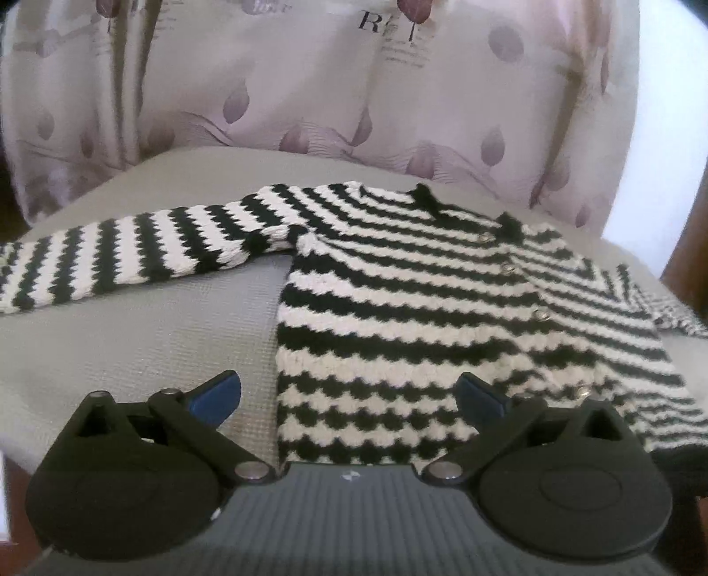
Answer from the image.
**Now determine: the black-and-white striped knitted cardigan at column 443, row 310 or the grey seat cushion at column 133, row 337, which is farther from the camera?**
black-and-white striped knitted cardigan

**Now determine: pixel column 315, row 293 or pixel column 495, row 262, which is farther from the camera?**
pixel column 495, row 262

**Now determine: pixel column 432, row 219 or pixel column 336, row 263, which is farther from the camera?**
pixel column 432, row 219

